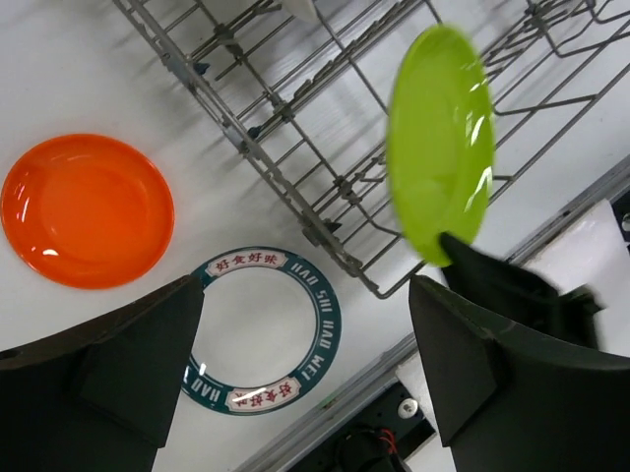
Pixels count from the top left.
The spot at pixel (110, 360) lies at roughly 8.6 cm from the camera.
The additional distance from the camera to the spot at pixel (157, 148), beyond the spot at pixel (565, 435), is 33.0 cm.
Relative to the camera, the spot at pixel (392, 300) sits at a depth of 49.5 cm.
Given the spot at pixel (58, 190) and the spot at pixel (492, 88), the farther one from the lens is the spot at pixel (492, 88).
